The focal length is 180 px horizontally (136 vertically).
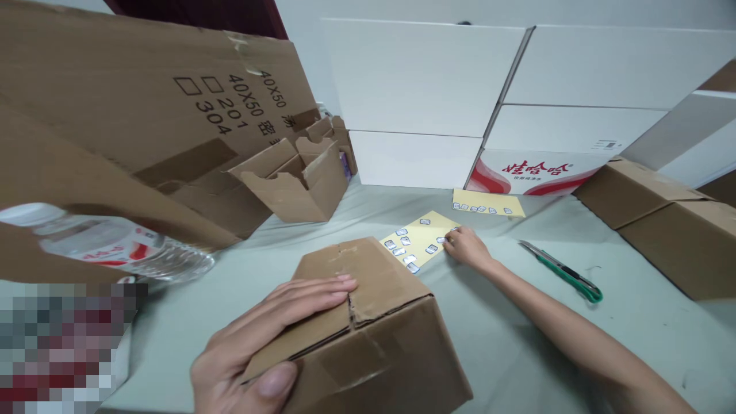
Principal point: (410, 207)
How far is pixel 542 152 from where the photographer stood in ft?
1.53

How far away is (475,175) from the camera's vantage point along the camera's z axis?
55.2cm

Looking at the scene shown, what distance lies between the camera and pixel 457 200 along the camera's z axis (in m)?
0.56

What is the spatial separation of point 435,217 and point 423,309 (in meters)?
0.39

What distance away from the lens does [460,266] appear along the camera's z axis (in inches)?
14.93

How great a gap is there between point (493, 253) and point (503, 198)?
27.2 centimetres

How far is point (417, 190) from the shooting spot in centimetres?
60.6

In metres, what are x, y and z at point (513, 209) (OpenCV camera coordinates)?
(0.309, 0.009, 0.545)

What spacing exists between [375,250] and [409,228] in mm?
220

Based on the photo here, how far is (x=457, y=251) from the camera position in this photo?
14.06 inches

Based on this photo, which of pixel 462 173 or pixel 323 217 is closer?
pixel 323 217

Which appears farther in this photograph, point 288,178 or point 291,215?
point 291,215

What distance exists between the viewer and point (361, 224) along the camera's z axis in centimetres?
47.2

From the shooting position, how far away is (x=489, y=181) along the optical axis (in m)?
0.57

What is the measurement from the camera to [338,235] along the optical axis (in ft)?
1.44

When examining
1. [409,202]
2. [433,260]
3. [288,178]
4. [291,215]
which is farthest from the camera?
[409,202]

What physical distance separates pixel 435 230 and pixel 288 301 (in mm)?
364

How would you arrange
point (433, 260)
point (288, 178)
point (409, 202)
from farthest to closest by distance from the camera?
point (409, 202), point (433, 260), point (288, 178)

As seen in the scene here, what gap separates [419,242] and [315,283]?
0.30 m

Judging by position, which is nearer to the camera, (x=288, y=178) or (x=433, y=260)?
(x=288, y=178)

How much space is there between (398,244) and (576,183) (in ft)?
1.96

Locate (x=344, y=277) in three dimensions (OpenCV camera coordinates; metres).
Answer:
(-0.060, 0.084, 0.166)

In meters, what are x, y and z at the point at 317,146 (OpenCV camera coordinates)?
(-0.249, -0.216, 0.486)
